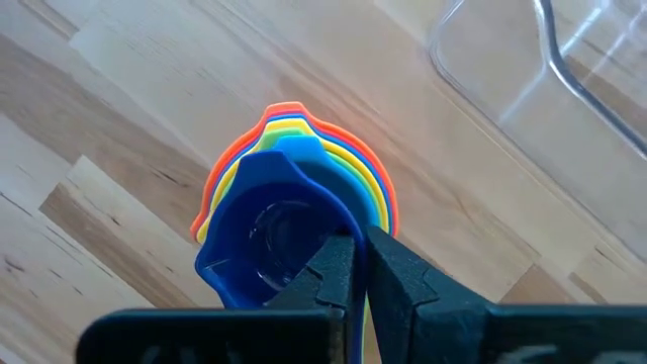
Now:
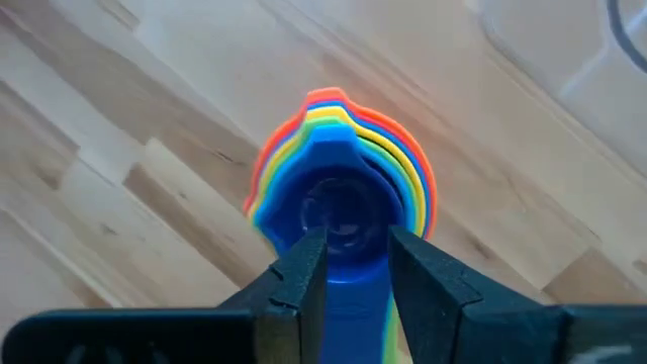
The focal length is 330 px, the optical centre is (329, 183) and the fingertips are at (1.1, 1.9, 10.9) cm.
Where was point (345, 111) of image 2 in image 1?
[307, 124]
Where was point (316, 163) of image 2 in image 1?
[276, 175]
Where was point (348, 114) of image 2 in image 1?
[310, 127]
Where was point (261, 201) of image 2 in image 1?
[212, 220]
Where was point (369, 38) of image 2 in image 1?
[324, 61]
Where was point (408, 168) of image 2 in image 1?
[371, 180]
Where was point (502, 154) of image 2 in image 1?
[451, 175]
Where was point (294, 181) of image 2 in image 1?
[250, 195]
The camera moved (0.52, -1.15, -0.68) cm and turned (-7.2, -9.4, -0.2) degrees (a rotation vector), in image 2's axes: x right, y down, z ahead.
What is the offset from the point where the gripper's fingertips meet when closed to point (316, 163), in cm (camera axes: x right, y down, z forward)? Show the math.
Match in image 1: (276, 175)
Lens distortion: small
With the camera's turn undone = (276, 175) rotated by (7.2, 9.4, 0.2) degrees = (330, 133)
Shift in y = 133 - 163 = -30 px
Pixels from centre = 133 - 183 = -50 px
Depth = (focal length * move down - pixels from centre * move ahead) / shift = (330 * (-1.15) - (-50) * (-0.68)) / (-30) = (-379.5 - 34) / (-30) = -413.5 / (-30) = 13.8 cm
Right of the camera = (x - centre x) * depth / focal length = (316 - 329) * 13.8 / 330 = -0.5 cm
Down from the camera = (y - centre y) * depth / focal length = (163 - 183) * 13.8 / 330 = -0.8 cm
From the fingertips = (right, down, depth) - fingertips = (-0.5, -0.8, 13.8) - (1.1, 1.9, 10.9) = (-1.6, -2.7, 2.9) cm
Would the fingertips close on that exact spot? no
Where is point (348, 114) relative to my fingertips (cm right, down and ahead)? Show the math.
Match in image 1: (310, 127)
Lens distortion: small
With the camera's turn undone = (310, 127) rotated by (7.2, 9.4, 0.2) degrees = (365, 83)
Shift in y = 83 - 114 = -31 px
Pixels from centre = 83 - 183 = -100 px
Depth = (focal length * move down - pixels from centre * move ahead) / shift = (330 * (-1.15) - (-100) * (-0.68)) / (-31) = (-379.5 - 68) / (-31) = -447.5 / (-31) = 14.4 cm
Right of the camera = (x - centre x) * depth / focal length = (348 - 329) * 14.4 / 330 = 0.8 cm
Down from the camera = (y - centre y) * depth / focal length = (114 - 183) * 14.4 / 330 = -3.0 cm
From the fingertips = (right, down, depth) - fingertips = (0.8, -3.0, 14.4) - (1.1, 1.9, 10.9) = (-0.3, -4.9, 3.5) cm
Would the fingertips close on that exact spot? no
